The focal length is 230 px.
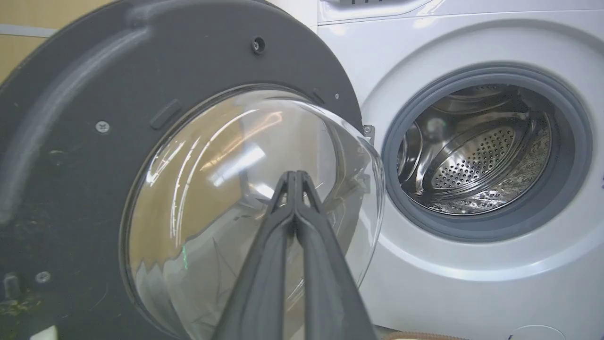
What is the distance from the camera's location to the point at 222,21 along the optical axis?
0.618 ft

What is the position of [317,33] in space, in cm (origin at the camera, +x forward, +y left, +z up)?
(41.5, -3.6, 23.7)

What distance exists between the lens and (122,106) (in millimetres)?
152

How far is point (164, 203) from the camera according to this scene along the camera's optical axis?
0.172m

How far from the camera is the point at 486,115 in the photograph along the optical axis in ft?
2.160

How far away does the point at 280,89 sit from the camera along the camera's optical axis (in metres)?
0.240

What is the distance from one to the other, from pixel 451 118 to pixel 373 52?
481mm

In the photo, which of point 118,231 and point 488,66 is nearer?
point 118,231

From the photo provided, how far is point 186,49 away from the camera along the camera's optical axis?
174 mm

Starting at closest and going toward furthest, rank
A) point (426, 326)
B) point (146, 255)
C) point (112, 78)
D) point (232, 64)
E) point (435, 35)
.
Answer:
point (112, 78), point (146, 255), point (232, 64), point (435, 35), point (426, 326)

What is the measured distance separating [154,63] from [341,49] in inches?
13.19

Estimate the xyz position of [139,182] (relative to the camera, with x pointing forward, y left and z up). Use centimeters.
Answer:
(16.5, 11.5, -1.4)

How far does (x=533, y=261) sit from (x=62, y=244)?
690 millimetres

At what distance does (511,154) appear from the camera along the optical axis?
0.630 m

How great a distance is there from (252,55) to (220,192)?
12.9 cm

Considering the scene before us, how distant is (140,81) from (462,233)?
1.869 feet

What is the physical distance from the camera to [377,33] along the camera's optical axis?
383 mm

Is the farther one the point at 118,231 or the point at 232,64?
the point at 232,64

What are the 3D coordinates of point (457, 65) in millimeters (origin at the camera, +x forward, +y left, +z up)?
(371, -266, 164)

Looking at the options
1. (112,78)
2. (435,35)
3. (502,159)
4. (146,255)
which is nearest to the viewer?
(112,78)

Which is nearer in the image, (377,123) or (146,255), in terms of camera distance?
(146,255)

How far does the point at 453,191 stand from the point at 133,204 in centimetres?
85.8

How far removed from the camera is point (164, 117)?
0.562 feet
